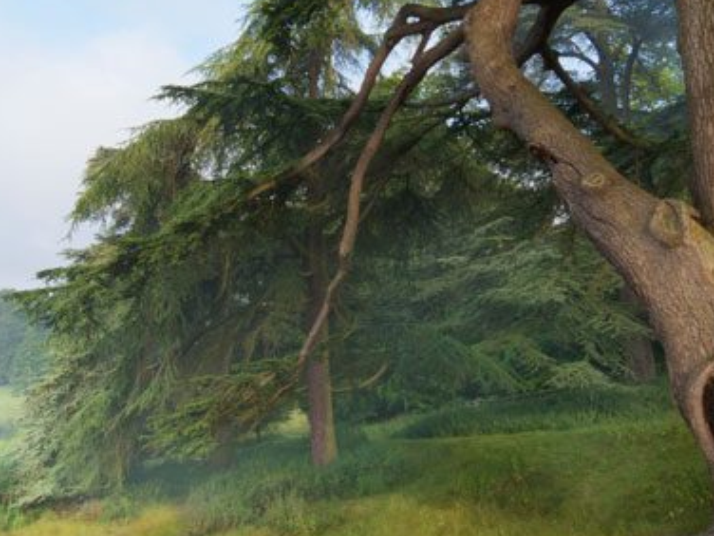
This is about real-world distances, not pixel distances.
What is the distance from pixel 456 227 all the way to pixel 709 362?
7.09m

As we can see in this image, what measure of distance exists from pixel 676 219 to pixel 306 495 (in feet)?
23.0

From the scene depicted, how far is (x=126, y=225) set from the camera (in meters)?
14.9

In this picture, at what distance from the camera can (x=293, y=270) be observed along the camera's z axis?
40.8ft

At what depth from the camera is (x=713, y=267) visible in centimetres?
498

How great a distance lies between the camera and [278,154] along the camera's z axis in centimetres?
1022

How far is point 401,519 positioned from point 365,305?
5692 millimetres

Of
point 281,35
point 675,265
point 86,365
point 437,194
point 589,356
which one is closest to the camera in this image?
point 675,265

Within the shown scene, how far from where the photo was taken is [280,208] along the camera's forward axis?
26.4ft

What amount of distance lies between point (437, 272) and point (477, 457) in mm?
9608

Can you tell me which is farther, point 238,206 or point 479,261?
point 479,261

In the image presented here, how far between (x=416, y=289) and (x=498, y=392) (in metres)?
3.81

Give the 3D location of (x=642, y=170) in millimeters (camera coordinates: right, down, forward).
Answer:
(2603, -932, 7434)

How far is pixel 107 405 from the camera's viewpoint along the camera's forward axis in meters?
14.6

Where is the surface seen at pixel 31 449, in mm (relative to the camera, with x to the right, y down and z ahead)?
(-6516, 3513, 16386)

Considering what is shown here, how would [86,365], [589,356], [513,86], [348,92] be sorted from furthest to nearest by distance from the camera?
1. [589,356]
2. [86,365]
3. [348,92]
4. [513,86]

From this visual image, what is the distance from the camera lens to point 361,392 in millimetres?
18077

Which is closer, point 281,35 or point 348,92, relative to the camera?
point 281,35

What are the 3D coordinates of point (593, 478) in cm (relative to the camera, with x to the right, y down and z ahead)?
(229, 199, 830)

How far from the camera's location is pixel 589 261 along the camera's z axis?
50.5 feet

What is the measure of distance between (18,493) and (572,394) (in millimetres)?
11153

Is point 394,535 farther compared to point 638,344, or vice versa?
point 638,344

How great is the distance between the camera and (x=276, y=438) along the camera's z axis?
17.0 m
